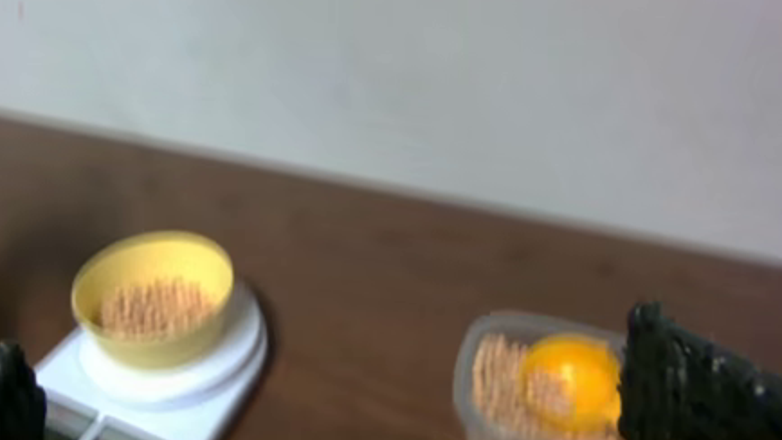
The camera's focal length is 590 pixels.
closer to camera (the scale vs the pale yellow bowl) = The scale.
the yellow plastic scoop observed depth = 40.9 cm.
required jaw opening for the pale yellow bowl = 11.6 cm.
